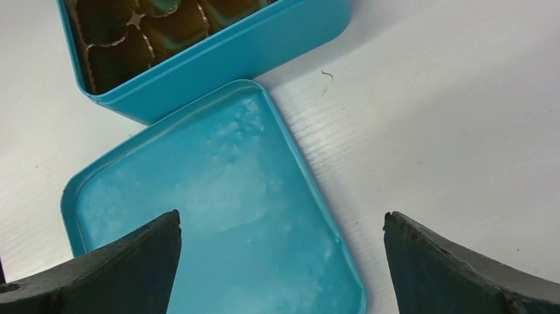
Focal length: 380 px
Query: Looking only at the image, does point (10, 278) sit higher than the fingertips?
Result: no
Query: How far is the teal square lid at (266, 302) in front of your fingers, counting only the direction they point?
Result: 0.009 m
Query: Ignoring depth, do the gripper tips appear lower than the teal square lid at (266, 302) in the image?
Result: no
